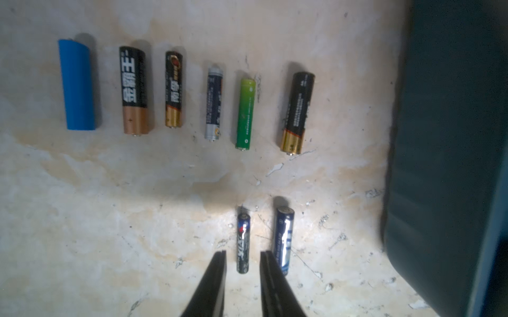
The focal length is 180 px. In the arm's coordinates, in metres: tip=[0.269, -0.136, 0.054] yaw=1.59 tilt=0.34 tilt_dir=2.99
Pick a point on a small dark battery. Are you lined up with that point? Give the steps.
Small dark battery: at (244, 218)
Where the gripper would land: (245, 226)
Offset right in the image ≈ -0.001 m
Offset up in the image ≈ 0.005 m
Image right, in the arm's axes = (cos(yaw), sin(yaw)) = (cos(1.59), sin(1.59)) = (-0.019, 1.000)
Image up, in the arm's axes = (-sin(yaw), cos(yaw)) = (-1.000, -0.019)
Move = offset right × image right + offset up × image up = -0.001 × (-0.019, 1.000) + 0.005 × (-1.000, -0.019) = (-0.005, -0.001) m
Target = tip + move = (0.269, -0.136) + (-0.005, -0.001) = (0.264, -0.137) m
Distance to move = √((-0.005)² + (-0.001)²) = 0.005 m
Lined up (within 0.02 m)? 0.005 < 0.02, so yes
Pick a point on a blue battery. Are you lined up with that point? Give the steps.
Blue battery: at (75, 53)
Where the gripper would land: (245, 226)
Offset right in the image ≈ -0.100 m
Offset up in the image ≈ 0.107 m
Image right, in the arm's axes = (cos(yaw), sin(yaw)) = (cos(1.59), sin(1.59)) = (-0.019, 1.000)
Image up, in the arm's axes = (-sin(yaw), cos(yaw)) = (-1.000, -0.019)
Move = offset right × image right + offset up × image up = -0.100 × (-0.019, 1.000) + 0.107 × (-1.000, -0.019) = (-0.105, -0.102) m
Target = tip + move = (0.269, -0.136) + (-0.105, -0.102) = (0.164, -0.238) m
Distance to move = √((-0.105)² + (-0.102)²) = 0.146 m
Lined up (within 0.02 m)? 0.146 ≥ 0.02, so no
